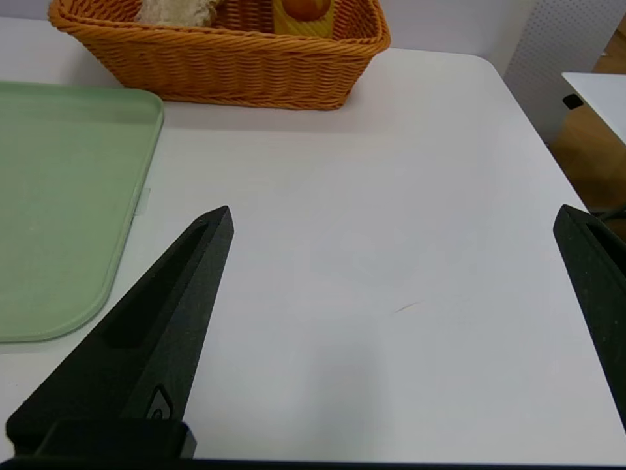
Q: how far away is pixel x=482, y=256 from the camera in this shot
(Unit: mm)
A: 335
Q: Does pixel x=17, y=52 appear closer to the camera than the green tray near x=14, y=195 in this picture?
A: no
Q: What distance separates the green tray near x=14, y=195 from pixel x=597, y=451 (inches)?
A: 17.3
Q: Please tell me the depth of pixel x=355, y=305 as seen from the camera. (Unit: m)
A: 0.296
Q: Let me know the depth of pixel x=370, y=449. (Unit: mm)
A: 231
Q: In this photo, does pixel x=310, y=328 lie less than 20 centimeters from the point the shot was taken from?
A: no
